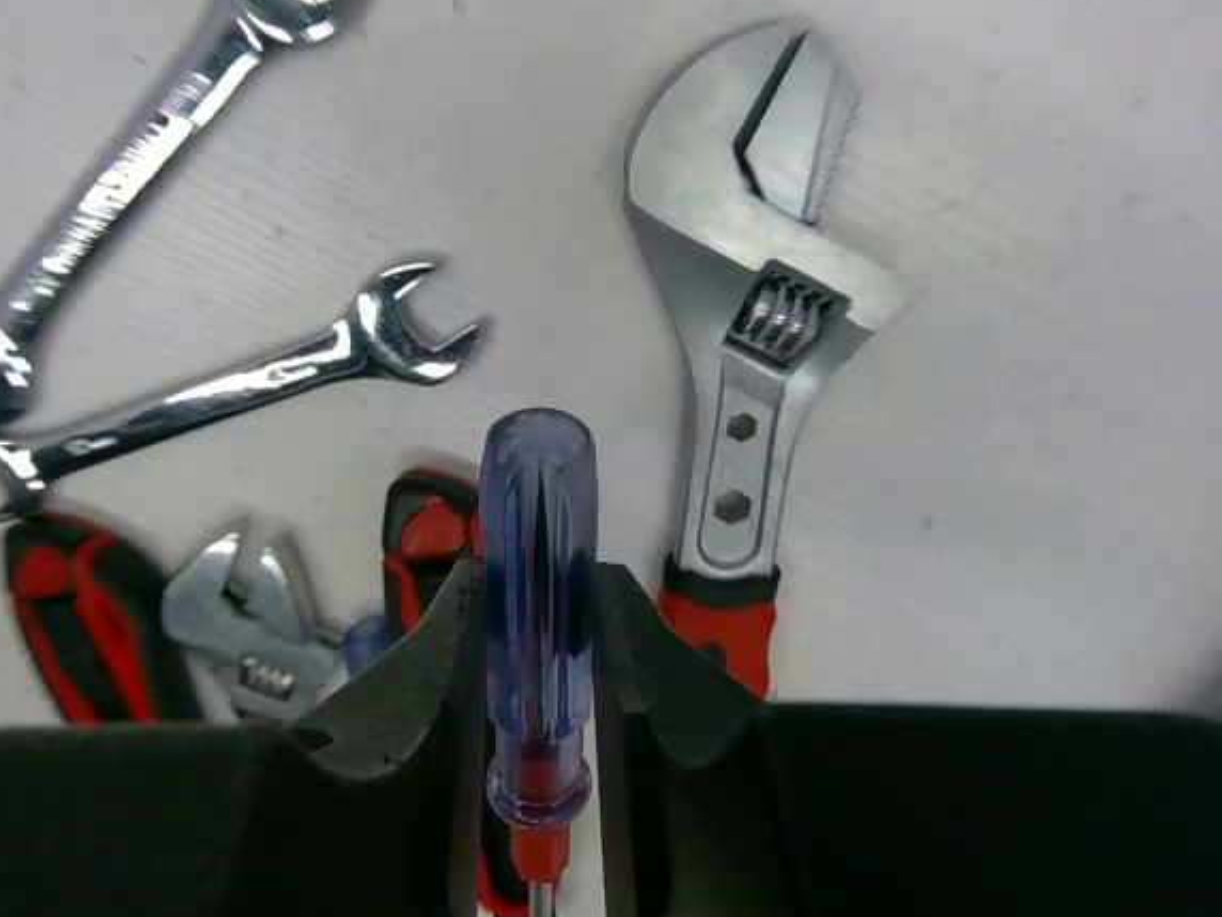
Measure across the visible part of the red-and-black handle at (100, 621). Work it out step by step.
Physical size ≈ 3.7 cm
Opposite edges: (26, 643), (158, 605)
Size in the image = √((158 - 26)² + (643 - 605)²) = 137 px
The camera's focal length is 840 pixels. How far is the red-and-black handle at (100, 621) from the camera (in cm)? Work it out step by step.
Depth = focal length × physical size / size in the image = 840 × 3.7 / 137 = 22.7 cm
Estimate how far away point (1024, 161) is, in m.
0.177
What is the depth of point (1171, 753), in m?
0.033
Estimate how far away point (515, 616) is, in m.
0.134
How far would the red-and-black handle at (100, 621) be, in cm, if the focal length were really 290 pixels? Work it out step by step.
Depth = focal length × physical size / size in the image = 290 × 3.7 / 137 = 7.8 cm
